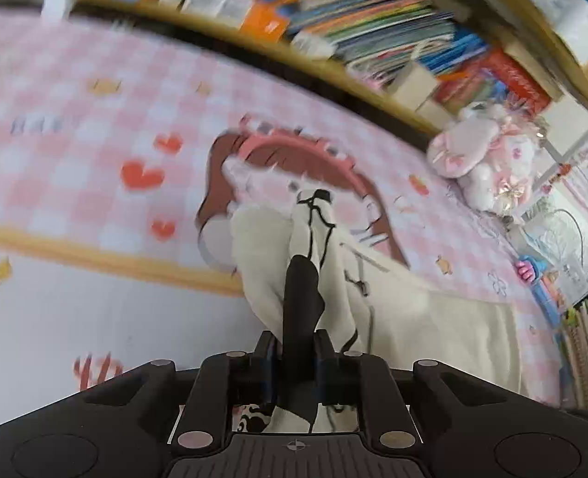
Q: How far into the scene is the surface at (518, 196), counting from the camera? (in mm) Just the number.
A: 521
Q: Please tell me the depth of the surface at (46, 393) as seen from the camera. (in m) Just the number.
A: 0.123
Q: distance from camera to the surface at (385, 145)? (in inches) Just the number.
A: 18.5
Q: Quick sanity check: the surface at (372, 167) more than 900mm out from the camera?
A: no
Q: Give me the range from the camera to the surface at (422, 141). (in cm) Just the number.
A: 53.6
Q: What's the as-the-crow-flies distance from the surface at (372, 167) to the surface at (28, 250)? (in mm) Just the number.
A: 363
